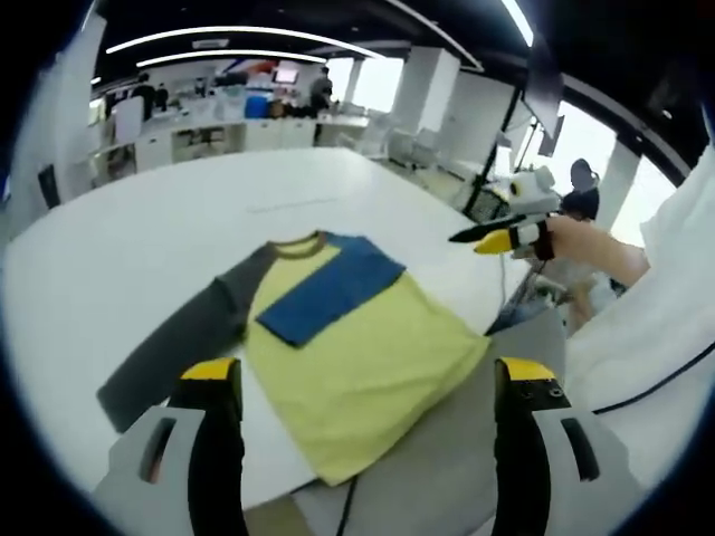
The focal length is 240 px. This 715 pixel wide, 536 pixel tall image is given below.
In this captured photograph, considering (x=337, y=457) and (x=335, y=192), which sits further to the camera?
(x=335, y=192)

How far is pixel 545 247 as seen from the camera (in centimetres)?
29.5

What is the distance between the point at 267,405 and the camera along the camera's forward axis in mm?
238

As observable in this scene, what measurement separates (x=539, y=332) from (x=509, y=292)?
273 mm

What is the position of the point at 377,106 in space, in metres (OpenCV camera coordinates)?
(0.238, -3.733, 4.843)

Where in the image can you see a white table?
(122, 252)

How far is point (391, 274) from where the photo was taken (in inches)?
18.94

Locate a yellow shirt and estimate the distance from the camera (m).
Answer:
(363, 370), 0.315 m

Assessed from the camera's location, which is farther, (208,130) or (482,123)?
(482,123)

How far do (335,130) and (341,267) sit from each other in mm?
3334

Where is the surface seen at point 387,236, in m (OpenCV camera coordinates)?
(0.052, -0.067, 0.618)

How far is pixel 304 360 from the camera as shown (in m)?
0.304

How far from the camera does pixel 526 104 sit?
513 millimetres

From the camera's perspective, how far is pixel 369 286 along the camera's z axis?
450 millimetres

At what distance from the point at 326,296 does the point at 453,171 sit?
5.244 meters

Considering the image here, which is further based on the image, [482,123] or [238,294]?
[482,123]

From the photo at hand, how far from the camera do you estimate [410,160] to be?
3.533m

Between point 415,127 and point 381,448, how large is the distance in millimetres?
4583

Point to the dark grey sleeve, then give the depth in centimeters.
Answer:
[179,342], 25.4 centimeters

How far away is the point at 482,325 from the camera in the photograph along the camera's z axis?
437mm
